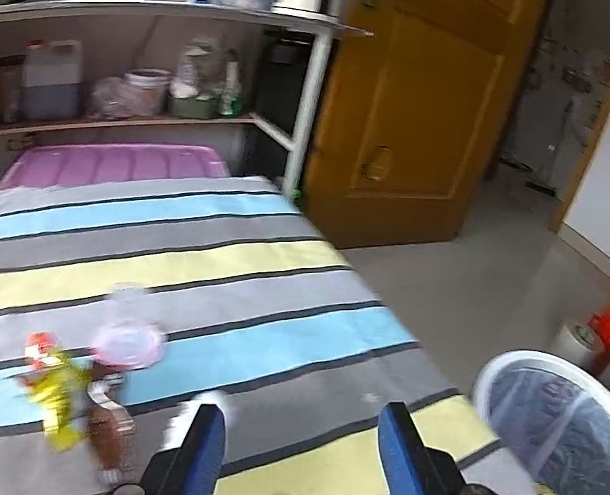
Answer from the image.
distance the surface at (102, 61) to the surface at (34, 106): 0.252 meters
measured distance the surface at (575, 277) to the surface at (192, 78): 2.012 meters
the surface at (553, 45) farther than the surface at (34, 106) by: 1.813 meters
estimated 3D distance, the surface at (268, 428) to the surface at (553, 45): 3.680 meters
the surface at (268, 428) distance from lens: 0.223 meters
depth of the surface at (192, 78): 1.069 meters
